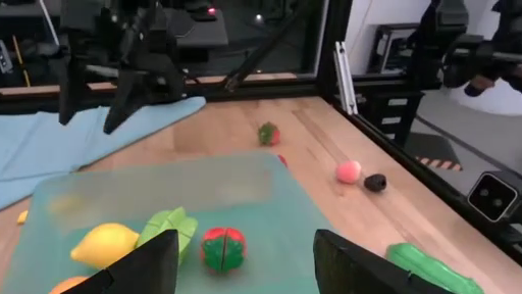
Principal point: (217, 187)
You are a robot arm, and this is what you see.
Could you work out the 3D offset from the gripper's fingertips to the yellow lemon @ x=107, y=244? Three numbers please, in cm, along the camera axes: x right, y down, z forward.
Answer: (-11.1, 3.3, 19.3)
